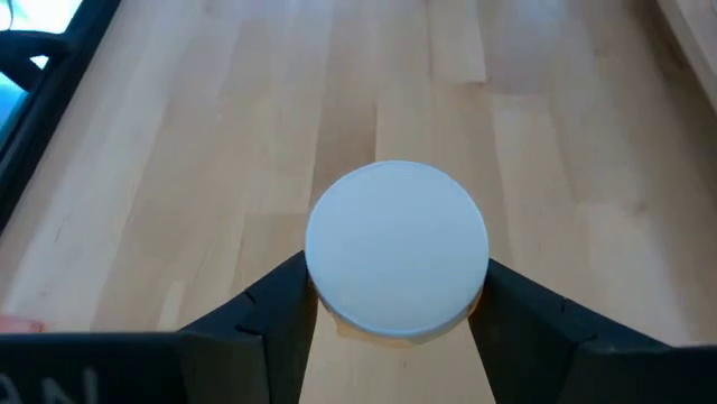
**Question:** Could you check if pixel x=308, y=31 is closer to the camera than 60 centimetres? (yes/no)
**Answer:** yes

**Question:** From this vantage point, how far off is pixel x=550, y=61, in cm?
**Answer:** approximately 31.1 centimetres

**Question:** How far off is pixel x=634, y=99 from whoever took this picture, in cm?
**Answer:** approximately 28.6 centimetres

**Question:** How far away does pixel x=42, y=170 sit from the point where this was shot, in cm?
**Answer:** approximately 30.3 centimetres

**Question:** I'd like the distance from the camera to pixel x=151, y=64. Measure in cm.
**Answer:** approximately 35.0 centimetres

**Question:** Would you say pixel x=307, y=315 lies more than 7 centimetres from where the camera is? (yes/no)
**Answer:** yes

